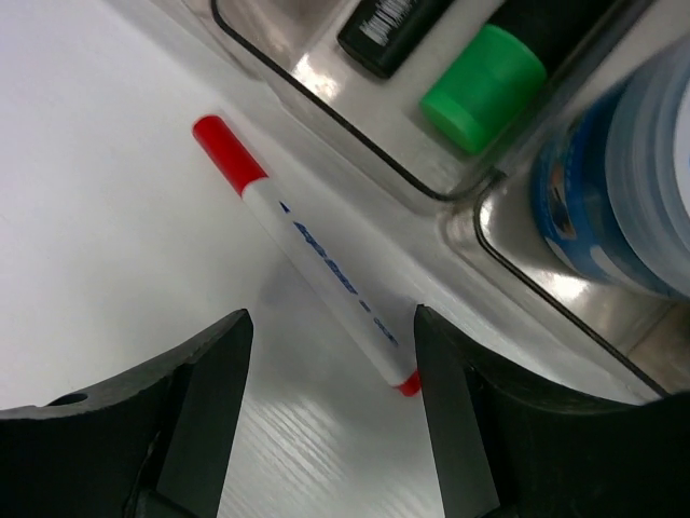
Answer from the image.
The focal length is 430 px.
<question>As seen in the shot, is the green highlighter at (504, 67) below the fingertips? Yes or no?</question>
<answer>No</answer>
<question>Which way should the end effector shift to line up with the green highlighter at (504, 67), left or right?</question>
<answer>right</answer>
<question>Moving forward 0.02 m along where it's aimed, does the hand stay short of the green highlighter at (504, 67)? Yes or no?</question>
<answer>Yes</answer>
